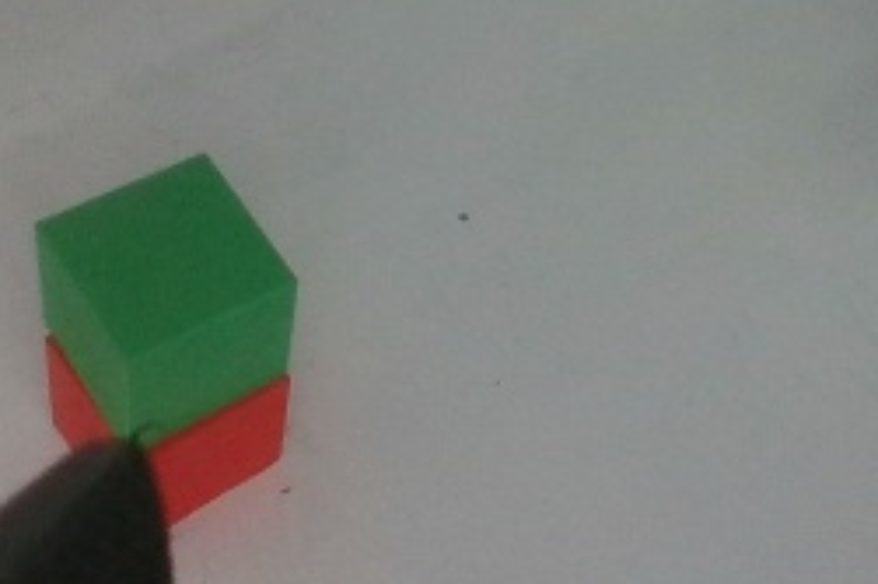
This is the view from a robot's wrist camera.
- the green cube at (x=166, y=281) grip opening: 6.2 cm.
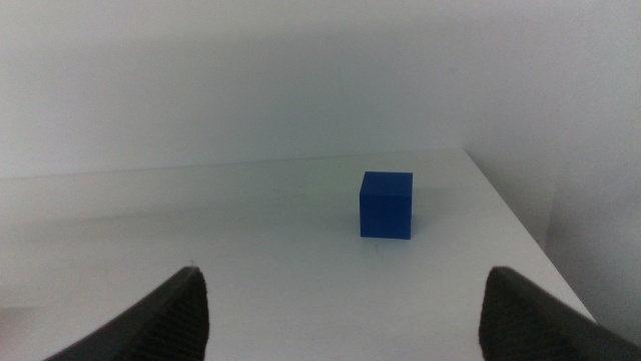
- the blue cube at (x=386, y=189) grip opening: 4.9 cm.
